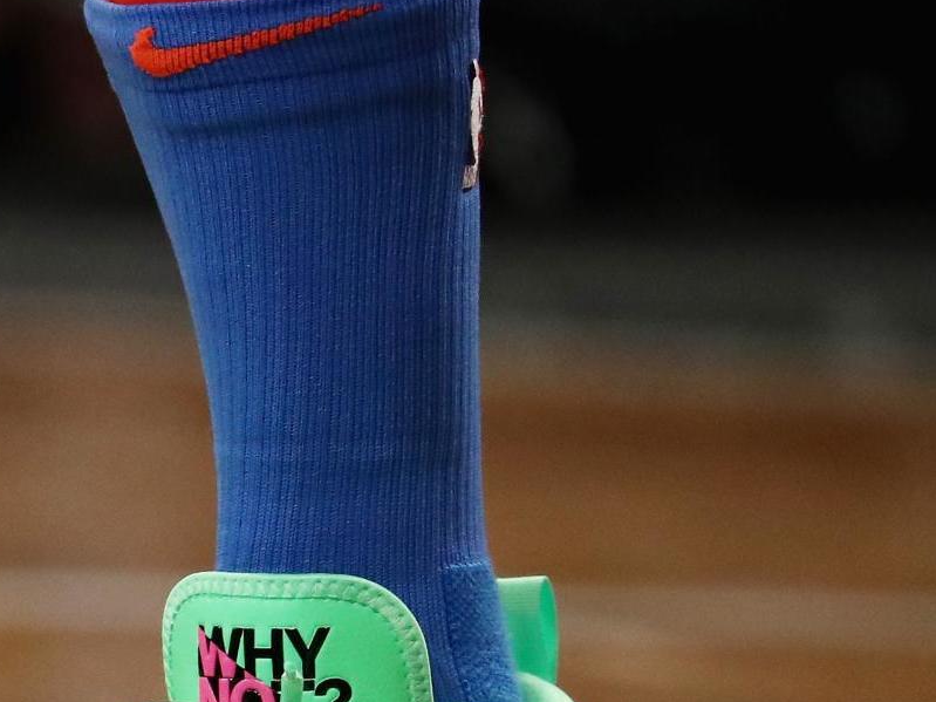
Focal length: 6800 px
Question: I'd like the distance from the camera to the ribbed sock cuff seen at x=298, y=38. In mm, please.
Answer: 1851 millimeters

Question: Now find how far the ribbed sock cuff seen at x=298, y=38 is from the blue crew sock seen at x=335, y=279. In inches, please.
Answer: 2.7 inches

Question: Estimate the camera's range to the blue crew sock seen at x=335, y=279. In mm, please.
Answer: 1872 millimeters

